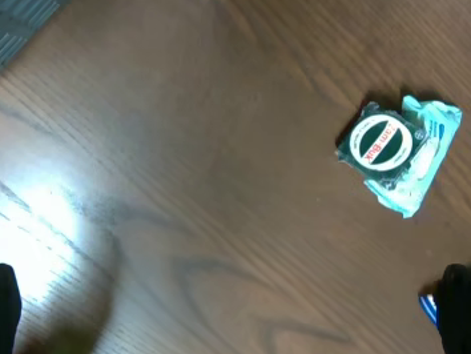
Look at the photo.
Prompt: Would the gripper have to move left or right to meet the teal packet near (394, 145)?
(A) left
(B) right
Response: (B)

Prompt: find the forward offset of the teal packet near (394, 145) from the fingertips along the tool axis
(A) 11.6 in
(B) 24.4 in
Response: (A)

